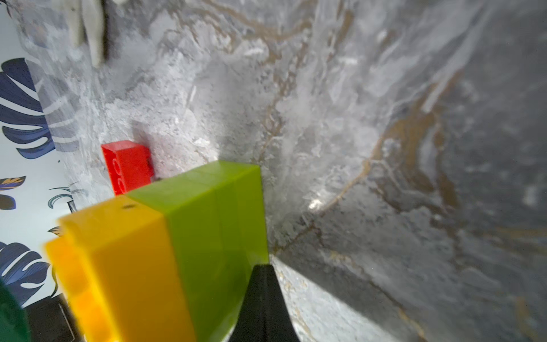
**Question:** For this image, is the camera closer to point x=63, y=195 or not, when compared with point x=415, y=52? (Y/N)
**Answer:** N.

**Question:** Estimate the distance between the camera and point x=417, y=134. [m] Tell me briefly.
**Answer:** Along the camera's viewing axis, point x=417, y=134 is 0.056m out.

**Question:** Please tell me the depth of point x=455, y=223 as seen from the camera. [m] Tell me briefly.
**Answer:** Point x=455, y=223 lies at roughly 0.057m from the camera.

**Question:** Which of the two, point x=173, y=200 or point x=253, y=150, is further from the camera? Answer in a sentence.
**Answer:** Looking at point x=173, y=200 and point x=253, y=150, the one further back is point x=253, y=150.

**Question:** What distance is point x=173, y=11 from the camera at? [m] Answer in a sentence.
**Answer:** The distance between the camera and point x=173, y=11 comes out to 0.100m.

